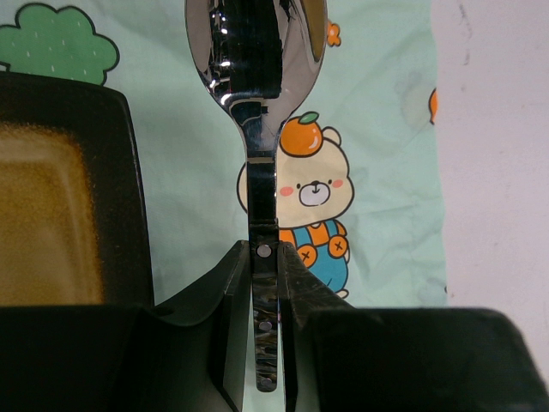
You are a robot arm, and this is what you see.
Which is nearer to us in this shot, point 370,215 or point 500,260?
Answer:
point 370,215
Estimate the camera's range to point 413,303. (in centimeters)
Answer:
roughly 23.7 centimetres
How far does point 22,154 lie from the point of view of this shot (centimeters)?
Answer:
roughly 15.0 centimetres
Give me the range from the camera to point 285,93. (in centimeters)
Answer:
roughly 10.3 centimetres
Is it more than 6.3 centimetres from the camera to point 230,90? (Y/N)
Answer:
Y
How far does point 500,260 sit from point 370,215 (centimeters)?
Answer:
roughly 13.0 centimetres
How far into the scene is point 142,106, counting from the camera (centimeters)?
Answer:
roughly 17.1 centimetres
